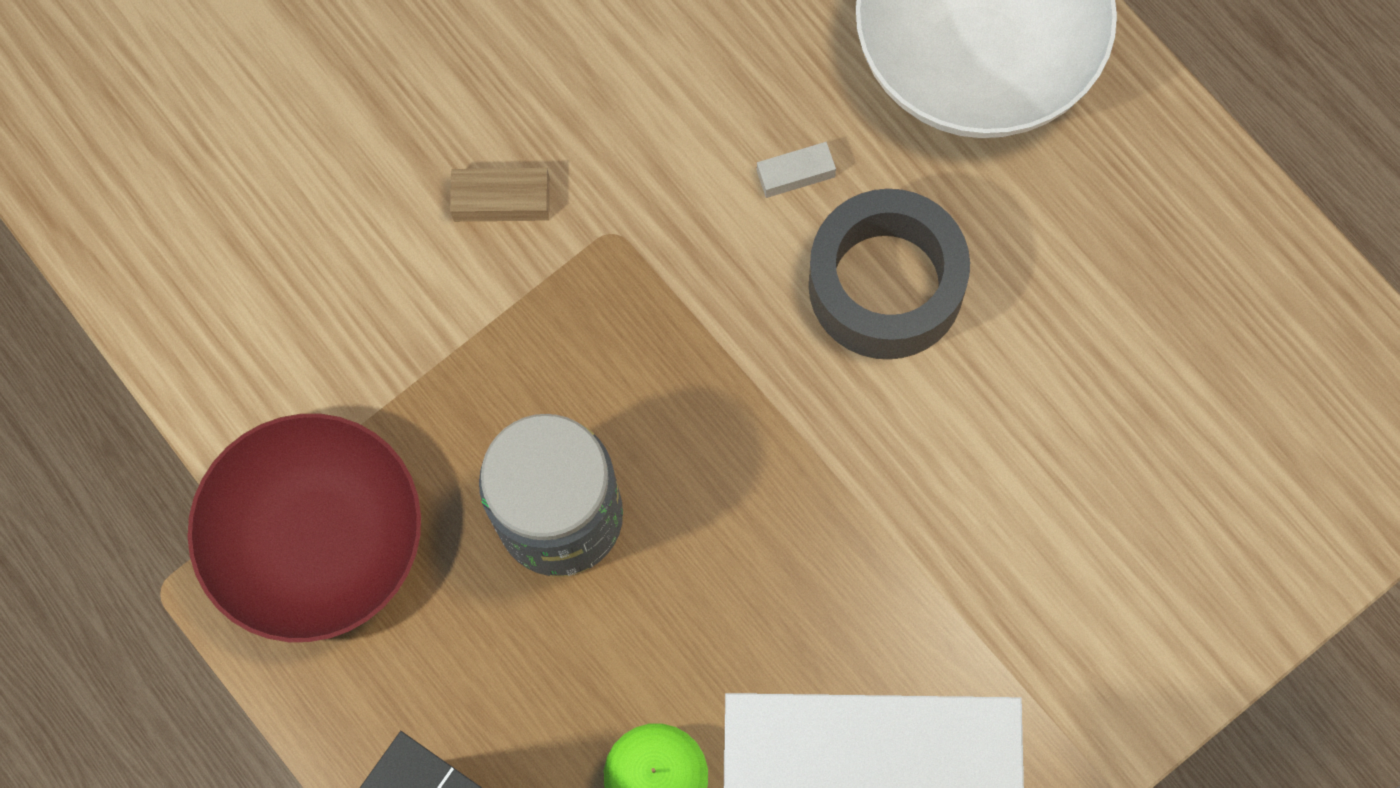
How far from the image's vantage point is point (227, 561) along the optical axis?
1473 millimetres

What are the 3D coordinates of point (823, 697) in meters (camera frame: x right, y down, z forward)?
(0.072, 0.177, 1.236)

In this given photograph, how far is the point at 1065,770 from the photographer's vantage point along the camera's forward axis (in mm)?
1436

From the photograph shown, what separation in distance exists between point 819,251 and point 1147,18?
1243 millimetres

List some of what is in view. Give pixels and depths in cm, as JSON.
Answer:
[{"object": "jar", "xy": [551, 494], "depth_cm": 137.1}, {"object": "bowl", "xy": [304, 527], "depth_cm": 149.1}]

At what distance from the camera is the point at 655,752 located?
1384 millimetres

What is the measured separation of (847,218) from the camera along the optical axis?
1498 millimetres

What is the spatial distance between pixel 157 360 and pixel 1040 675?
2.187 ft

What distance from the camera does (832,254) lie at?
149.1 cm

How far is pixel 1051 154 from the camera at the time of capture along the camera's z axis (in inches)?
61.39

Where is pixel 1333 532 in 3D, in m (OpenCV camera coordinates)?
(0.441, 0.096, 1.477)

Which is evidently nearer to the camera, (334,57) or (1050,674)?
(1050,674)

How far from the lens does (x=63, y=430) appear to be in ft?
8.132

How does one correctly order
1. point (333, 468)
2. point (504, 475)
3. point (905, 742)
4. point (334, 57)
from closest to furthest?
point (905, 742), point (504, 475), point (333, 468), point (334, 57)

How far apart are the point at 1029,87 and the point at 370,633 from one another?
62.1cm

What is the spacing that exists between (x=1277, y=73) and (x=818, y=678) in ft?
4.577

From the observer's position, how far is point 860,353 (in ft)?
4.977

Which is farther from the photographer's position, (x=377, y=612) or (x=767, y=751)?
(x=377, y=612)
